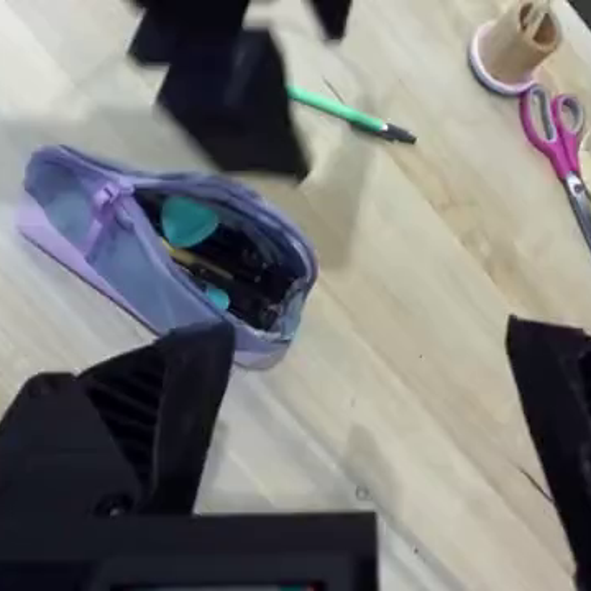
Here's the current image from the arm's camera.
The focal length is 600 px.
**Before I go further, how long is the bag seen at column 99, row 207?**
20.7 centimeters.

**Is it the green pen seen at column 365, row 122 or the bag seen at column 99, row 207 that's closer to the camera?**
Looks like the bag.

